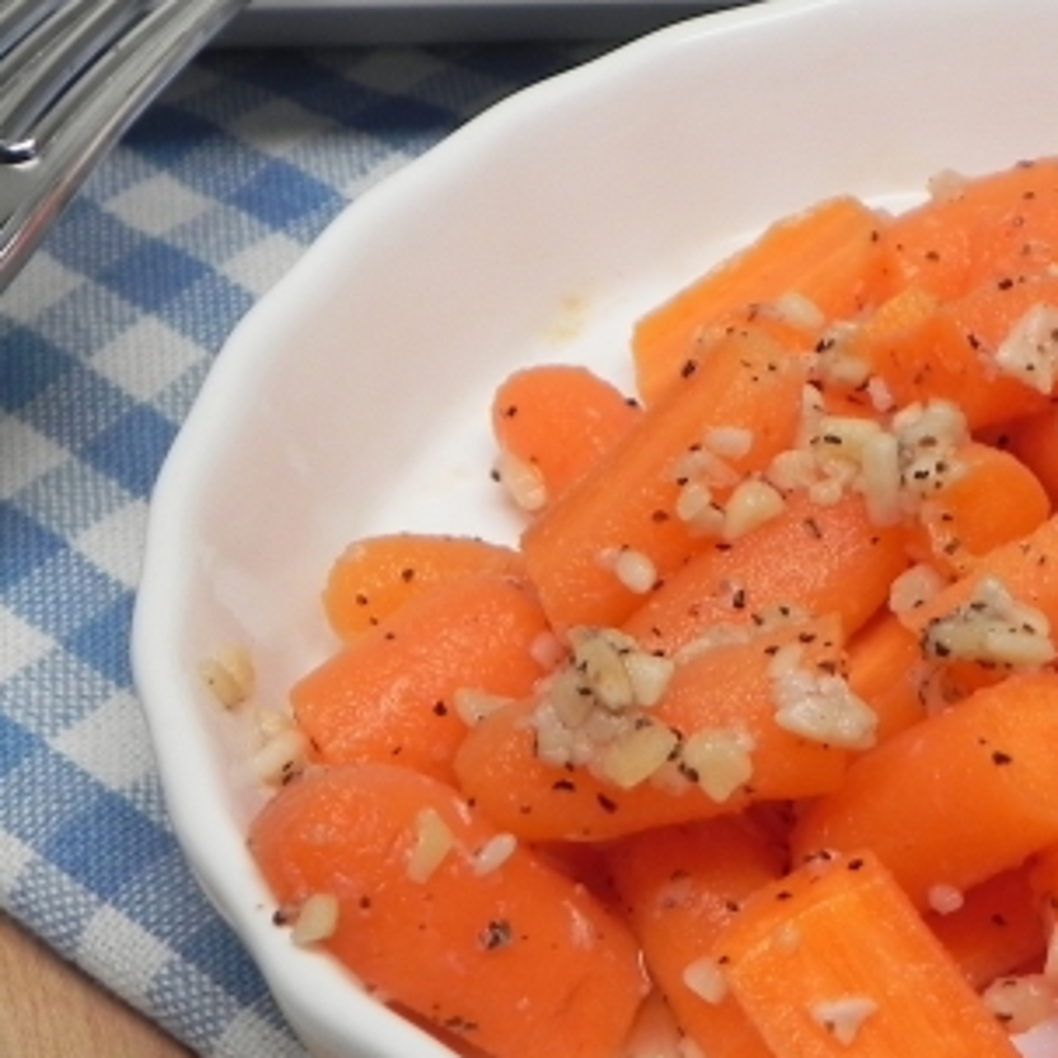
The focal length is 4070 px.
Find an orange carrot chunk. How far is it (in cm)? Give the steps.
Position in the image: (452, 920)
Edges: (270, 797), (626, 1038)
Span in pixels = √((626 - 270)² + (1038 - 797)²) = 430 px
Actual span ≈ 3.3 cm
Depth = focal length · actual span / span in pixels = 4070 · 3.3 / 430 = 31.2 cm
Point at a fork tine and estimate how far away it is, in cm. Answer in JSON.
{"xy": [148, 50], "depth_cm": 41.0}
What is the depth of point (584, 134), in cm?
39.4
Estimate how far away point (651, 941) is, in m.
0.322
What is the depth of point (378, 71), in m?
0.460
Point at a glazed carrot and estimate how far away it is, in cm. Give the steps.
Position in the image: (644, 748)
Edges: (455, 773), (857, 707)
Span in pixels = √((857 - 455)² + (773 - 707)²) = 407 px
Actual span ≈ 3.2 cm
Depth = focal length · actual span / span in pixels = 4070 · 3.2 / 407 = 32.0 cm
